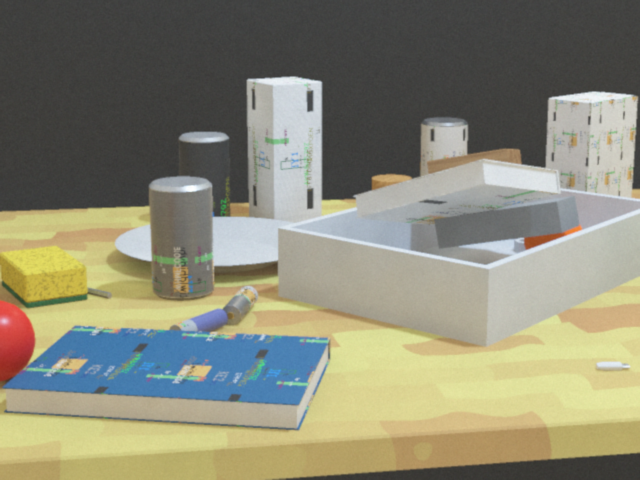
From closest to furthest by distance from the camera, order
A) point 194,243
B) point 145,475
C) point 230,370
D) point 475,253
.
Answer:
point 145,475, point 230,370, point 194,243, point 475,253

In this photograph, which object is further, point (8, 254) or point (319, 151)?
point (319, 151)

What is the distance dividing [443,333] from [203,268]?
0.896 feet

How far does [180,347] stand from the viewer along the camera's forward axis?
1.027 m

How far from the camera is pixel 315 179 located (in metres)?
1.549

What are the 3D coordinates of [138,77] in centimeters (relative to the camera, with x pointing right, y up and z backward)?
(-27.2, 24.4, -176.5)

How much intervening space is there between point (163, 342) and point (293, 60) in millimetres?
846

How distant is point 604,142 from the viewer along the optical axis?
145.8cm

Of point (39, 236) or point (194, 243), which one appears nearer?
point (194, 243)

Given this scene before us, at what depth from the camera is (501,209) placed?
50.32 inches

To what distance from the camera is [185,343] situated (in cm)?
103.7

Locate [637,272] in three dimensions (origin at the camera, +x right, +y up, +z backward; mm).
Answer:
(357, -37, -1325)

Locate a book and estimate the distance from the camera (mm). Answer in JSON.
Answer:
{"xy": [458, 192], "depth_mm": 1175}

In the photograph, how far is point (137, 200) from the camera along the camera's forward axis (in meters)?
1.808

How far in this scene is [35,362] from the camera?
3.246ft

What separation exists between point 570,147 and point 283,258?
43.2 cm

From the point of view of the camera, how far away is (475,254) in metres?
1.417

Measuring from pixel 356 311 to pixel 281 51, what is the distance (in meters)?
0.708
